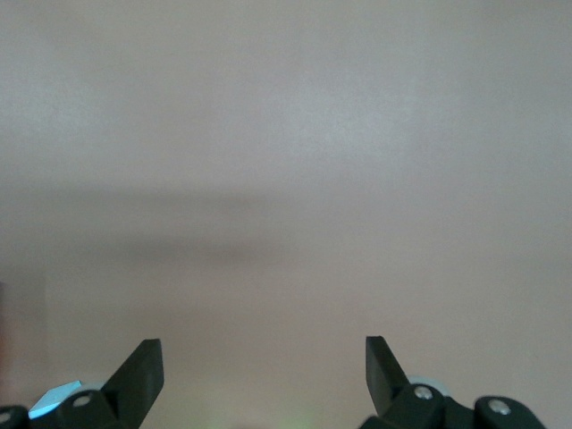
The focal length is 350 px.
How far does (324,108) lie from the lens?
1.894 ft

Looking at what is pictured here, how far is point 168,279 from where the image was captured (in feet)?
2.098

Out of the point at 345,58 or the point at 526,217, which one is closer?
the point at 345,58

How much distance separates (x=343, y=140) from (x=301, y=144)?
0.072 m

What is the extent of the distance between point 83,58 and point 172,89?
15.0cm

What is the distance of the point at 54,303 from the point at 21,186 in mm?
224

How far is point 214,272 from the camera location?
0.637m

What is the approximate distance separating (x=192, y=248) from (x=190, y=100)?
0.258 metres

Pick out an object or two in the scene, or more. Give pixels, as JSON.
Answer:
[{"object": "light blue cube", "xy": [54, 398]}]

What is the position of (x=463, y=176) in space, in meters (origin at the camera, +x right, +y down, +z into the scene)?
(0.306, -0.069, 0.601)

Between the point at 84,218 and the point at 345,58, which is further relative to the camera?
the point at 84,218

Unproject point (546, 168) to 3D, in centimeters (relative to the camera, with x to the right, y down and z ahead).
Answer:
(45.1, -8.3, 59.9)

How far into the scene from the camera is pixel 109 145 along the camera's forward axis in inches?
23.20

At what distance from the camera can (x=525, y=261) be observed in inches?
24.95

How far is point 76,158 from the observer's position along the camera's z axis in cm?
59.3

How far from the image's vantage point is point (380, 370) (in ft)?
0.409

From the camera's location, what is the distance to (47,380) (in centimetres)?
67.8

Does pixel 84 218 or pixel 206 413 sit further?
pixel 206 413
